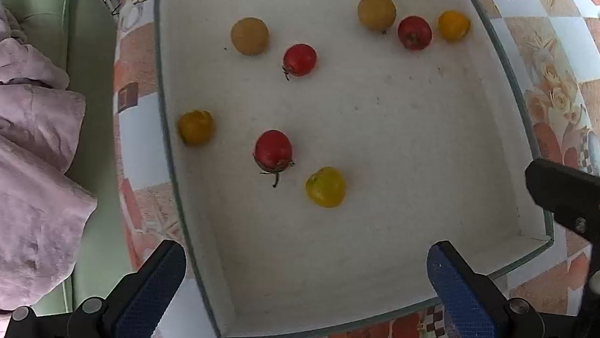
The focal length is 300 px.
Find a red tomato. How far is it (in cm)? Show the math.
Location: (273, 150)
Endpoints: (259, 136), (286, 169)
Apparent size = √((286 − 259)² + (169 − 136)²) = 43 px
Physical size ≈ 2.4 cm
Depth = focal length × physical size ÷ apparent size = 300 × 2.4 ÷ 43 = 16.7 cm
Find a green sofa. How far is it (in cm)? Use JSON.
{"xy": [63, 60], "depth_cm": 44.4}
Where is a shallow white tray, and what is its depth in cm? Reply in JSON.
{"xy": [399, 252], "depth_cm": 16.8}
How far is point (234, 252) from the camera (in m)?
0.18
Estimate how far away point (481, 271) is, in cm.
14.2
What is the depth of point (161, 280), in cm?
8.5
